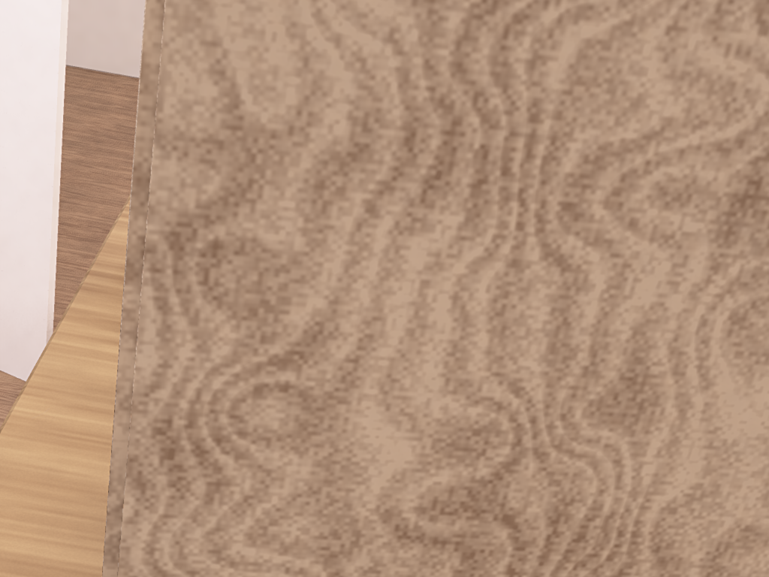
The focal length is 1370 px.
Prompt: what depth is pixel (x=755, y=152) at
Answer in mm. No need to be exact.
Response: ~283 millimeters.

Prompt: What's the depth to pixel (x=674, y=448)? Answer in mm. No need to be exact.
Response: ~321 millimeters.

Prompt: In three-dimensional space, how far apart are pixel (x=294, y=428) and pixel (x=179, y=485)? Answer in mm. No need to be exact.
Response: ~29 millimeters.

